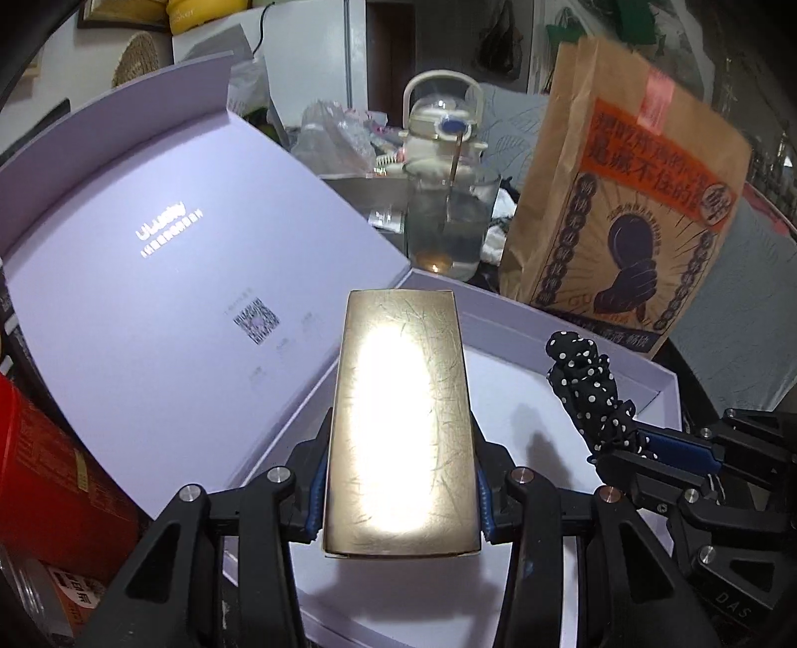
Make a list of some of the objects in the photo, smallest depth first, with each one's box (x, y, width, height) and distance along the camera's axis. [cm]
clear plastic bag: [291, 101, 85, 74], 25.2 cm
white kettle: [400, 70, 87, 92], 26.7 cm
glass cup: [404, 158, 96, 123], 28.1 cm

